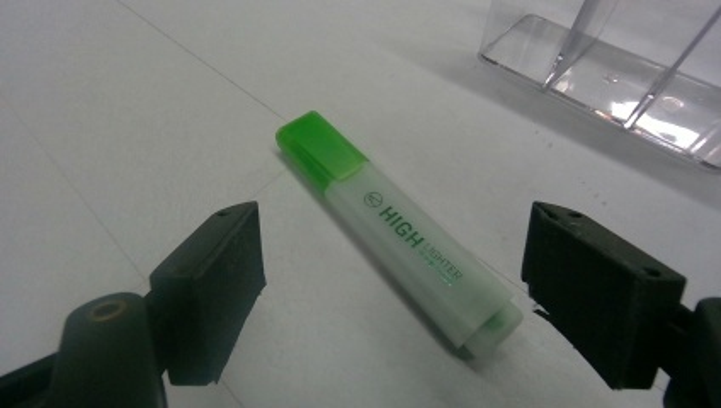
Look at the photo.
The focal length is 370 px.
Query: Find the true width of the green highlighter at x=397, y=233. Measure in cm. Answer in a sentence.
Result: The true width of the green highlighter at x=397, y=233 is 2.4 cm.
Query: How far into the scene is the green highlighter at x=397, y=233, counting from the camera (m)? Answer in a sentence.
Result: The green highlighter at x=397, y=233 appears at a camera distance of 0.134 m.
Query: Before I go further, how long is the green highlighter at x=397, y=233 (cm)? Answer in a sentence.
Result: The longest measurement of the green highlighter at x=397, y=233 is around 12.0 cm.
